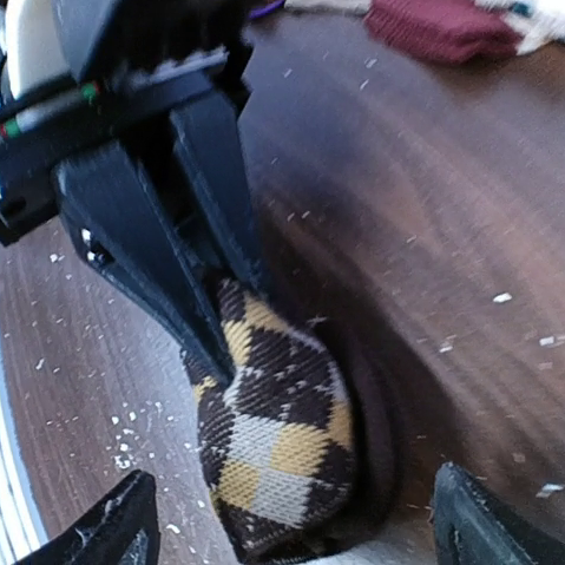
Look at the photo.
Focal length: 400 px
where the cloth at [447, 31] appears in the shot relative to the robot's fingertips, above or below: above
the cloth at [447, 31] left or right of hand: right
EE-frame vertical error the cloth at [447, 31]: up by 0.13 m
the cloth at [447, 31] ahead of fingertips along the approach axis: 0.11 m
